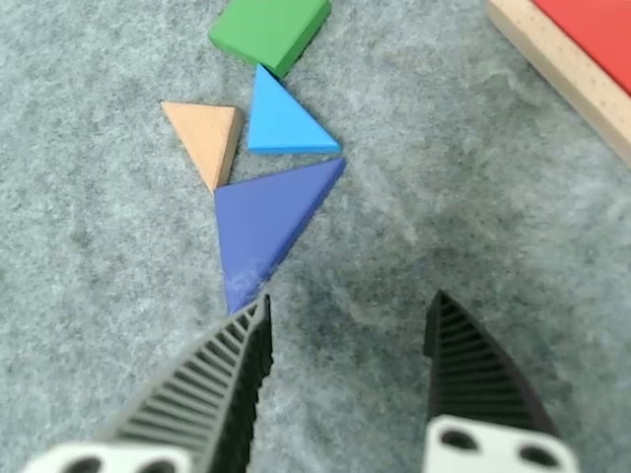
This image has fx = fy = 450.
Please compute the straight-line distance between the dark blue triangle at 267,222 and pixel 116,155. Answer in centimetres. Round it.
7 centimetres
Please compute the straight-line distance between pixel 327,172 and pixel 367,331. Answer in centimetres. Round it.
5 centimetres
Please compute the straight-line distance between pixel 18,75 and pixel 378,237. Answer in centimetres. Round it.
17 centimetres
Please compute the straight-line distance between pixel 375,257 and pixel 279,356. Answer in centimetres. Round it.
4 centimetres
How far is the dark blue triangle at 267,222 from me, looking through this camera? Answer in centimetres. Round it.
13 centimetres
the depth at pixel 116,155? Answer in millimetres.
167 millimetres
